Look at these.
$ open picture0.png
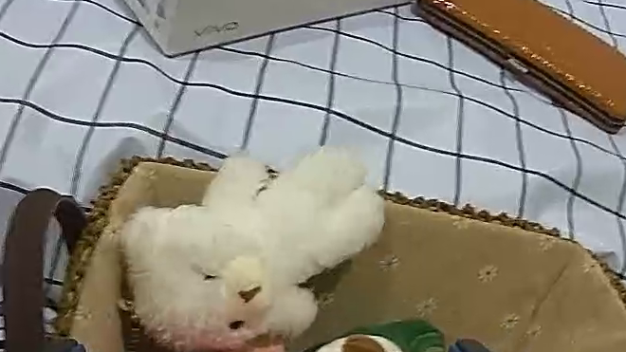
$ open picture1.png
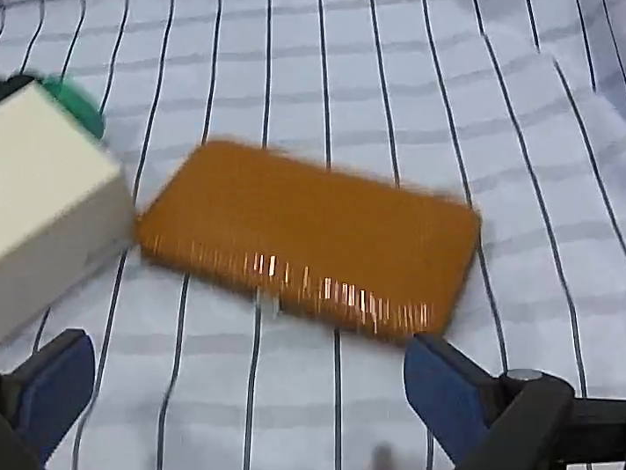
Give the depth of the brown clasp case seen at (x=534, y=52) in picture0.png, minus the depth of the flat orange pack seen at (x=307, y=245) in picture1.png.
0.105 m
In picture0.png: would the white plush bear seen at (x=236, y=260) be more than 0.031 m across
Yes
